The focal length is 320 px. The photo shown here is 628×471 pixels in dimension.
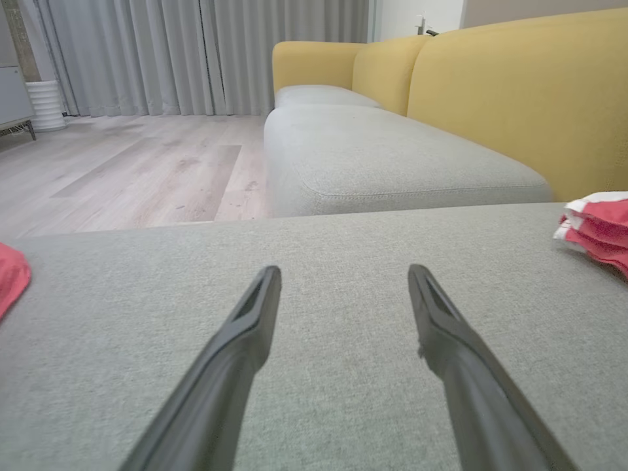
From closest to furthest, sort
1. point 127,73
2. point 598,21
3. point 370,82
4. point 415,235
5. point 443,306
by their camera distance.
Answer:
point 443,306, point 415,235, point 598,21, point 370,82, point 127,73

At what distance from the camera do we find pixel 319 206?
1.824ft

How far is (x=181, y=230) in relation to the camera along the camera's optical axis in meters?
0.348

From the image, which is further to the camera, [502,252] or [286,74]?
[286,74]

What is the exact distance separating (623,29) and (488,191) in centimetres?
39.6

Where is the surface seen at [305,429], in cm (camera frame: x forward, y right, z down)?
(14.4, -0.4, 9.0)

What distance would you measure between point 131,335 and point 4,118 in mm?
2740

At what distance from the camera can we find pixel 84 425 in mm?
150

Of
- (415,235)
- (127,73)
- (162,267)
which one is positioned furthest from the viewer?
(127,73)

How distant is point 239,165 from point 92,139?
131.7cm

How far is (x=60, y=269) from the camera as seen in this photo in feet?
0.914

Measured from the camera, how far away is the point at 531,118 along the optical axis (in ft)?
2.437

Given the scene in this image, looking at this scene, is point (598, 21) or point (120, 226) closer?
point (598, 21)

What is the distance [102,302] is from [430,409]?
225mm

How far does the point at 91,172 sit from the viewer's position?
5.682ft

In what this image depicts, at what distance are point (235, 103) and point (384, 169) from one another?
125.55 inches

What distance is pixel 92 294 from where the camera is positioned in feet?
0.794

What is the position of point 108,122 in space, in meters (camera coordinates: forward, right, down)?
(3.034, -1.840, -1.022)

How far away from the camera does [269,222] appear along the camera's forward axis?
1.189 ft

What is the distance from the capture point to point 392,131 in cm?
84.2

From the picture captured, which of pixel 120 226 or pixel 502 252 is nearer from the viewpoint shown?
pixel 502 252

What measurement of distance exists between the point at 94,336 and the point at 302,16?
3.635 metres

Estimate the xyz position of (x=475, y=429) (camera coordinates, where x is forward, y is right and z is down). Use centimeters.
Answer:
(5.6, 3.1, 3.7)
